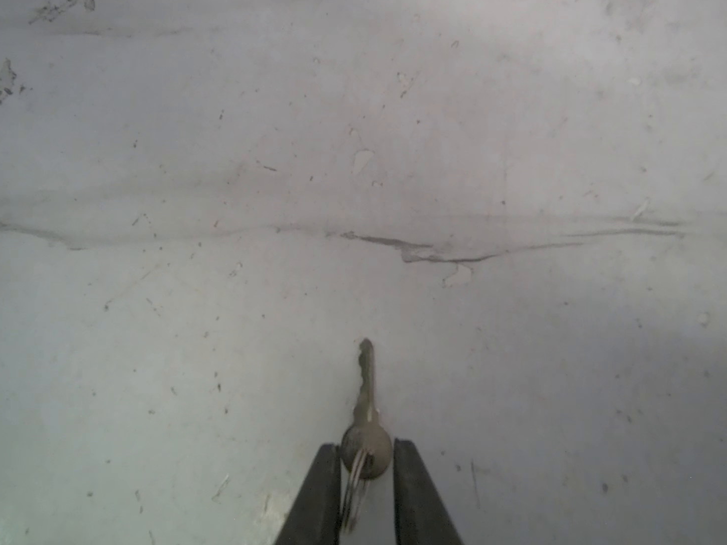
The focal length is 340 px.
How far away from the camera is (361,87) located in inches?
5.42

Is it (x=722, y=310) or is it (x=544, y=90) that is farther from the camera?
(x=544, y=90)

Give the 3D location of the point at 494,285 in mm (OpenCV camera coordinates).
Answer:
(45, 4, 116)

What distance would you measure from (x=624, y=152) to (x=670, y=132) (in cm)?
1.8

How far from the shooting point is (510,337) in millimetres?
112

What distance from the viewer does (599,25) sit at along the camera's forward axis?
0.13 metres

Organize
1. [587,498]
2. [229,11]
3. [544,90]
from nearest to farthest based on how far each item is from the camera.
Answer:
[587,498] < [544,90] < [229,11]

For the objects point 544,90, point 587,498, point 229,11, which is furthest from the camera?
point 229,11

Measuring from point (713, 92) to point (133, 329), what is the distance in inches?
9.03

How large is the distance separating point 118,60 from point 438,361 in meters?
0.19

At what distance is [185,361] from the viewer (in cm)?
12.1

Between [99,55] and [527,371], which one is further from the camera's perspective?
[99,55]

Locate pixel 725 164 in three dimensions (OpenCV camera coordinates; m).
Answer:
(0.126, -0.035, 0.117)

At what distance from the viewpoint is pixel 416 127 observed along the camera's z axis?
13.1 cm

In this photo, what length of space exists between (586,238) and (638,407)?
0.05 m

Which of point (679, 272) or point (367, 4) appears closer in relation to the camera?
point (679, 272)

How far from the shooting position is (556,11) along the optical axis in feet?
0.45

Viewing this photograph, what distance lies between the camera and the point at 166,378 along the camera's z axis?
4.73 inches

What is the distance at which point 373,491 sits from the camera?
0.11 meters

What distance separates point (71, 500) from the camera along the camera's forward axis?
0.11 metres

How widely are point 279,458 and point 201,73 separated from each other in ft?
0.50

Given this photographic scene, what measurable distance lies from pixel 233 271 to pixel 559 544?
0.13 metres

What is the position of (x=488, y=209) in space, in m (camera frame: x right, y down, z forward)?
(0.045, -0.022, 0.122)
